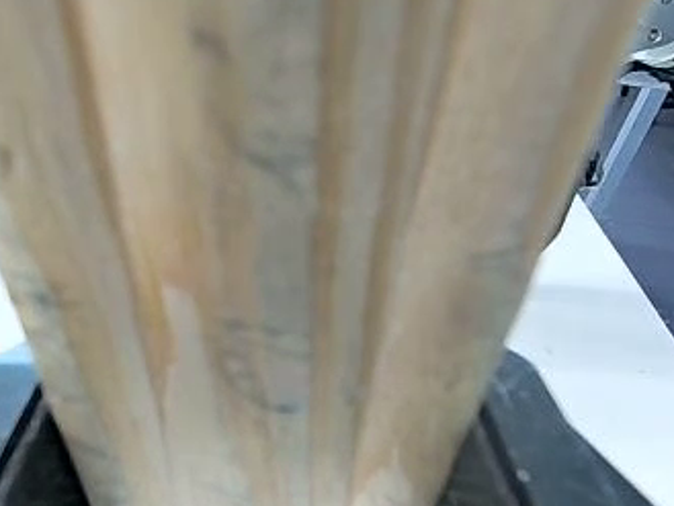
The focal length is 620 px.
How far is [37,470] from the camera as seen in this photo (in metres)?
0.058

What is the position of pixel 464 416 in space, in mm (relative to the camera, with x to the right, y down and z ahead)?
(13, 17, 63)

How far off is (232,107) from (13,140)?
1.6 cm

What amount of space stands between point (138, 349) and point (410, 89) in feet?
0.105

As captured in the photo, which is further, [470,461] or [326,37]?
[470,461]

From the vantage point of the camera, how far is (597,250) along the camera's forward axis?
1.396 feet

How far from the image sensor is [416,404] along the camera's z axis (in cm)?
6.0

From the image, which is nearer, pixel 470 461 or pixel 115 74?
pixel 115 74

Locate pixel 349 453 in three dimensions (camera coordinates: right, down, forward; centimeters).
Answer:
(0.1, 2.1, 6.3)

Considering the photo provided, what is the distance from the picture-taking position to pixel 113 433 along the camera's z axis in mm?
60

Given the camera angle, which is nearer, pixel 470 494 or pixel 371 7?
pixel 371 7

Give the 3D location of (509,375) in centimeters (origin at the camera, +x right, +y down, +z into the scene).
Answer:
(1.9, 1.4, 6.9)

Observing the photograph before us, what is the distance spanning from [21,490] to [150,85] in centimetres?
4.0

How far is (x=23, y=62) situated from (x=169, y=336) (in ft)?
0.081

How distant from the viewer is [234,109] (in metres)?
0.042

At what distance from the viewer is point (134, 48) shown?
0.132ft

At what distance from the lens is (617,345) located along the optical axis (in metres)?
0.343

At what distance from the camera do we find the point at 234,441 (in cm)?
6.1

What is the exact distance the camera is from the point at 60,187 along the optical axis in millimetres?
46

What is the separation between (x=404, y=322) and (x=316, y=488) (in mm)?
24
